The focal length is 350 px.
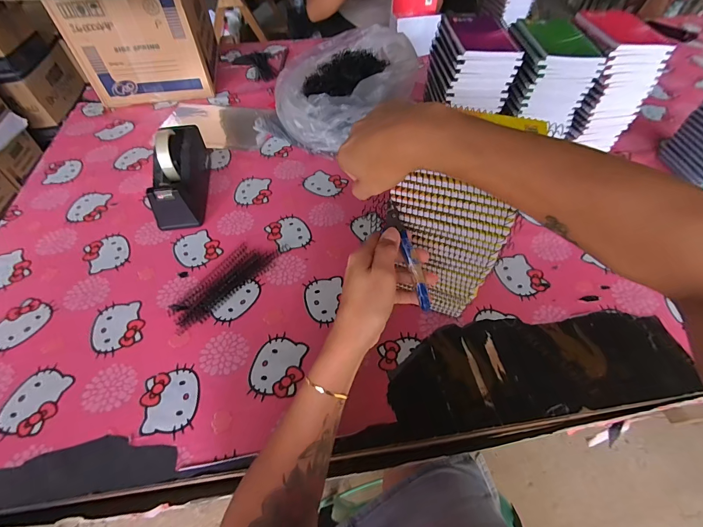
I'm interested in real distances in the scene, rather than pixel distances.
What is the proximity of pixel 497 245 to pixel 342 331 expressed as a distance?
199mm

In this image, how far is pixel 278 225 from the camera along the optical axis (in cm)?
64.8

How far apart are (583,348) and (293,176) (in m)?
0.598

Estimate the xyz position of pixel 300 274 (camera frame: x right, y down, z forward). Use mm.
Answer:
(-86, 17, 583)

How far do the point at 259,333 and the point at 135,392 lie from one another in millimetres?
175

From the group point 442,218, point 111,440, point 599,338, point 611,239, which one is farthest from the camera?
point 599,338

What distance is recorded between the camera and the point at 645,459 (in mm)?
1218

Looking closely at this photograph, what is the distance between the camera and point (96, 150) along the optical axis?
79.5cm

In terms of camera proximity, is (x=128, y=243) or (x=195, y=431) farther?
(x=128, y=243)

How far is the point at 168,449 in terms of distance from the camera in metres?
0.429

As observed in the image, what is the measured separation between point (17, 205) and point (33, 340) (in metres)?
0.348

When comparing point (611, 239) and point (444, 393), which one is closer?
point (611, 239)

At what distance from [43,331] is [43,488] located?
227 mm

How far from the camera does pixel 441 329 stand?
0.525m

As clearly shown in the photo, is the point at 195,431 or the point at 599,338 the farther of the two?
the point at 599,338

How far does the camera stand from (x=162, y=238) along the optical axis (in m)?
0.629

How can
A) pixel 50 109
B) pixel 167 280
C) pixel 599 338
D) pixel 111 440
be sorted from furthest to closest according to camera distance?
1. pixel 50 109
2. pixel 167 280
3. pixel 599 338
4. pixel 111 440

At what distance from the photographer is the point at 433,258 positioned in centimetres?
43.1

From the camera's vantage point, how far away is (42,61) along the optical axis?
2004 millimetres

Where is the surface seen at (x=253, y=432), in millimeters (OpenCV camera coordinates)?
(-123, 209, 441)

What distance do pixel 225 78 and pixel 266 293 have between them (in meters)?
0.779

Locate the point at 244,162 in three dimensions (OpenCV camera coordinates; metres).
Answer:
(-0.238, -0.228, 0.761)

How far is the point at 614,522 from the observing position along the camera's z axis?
1.185 m
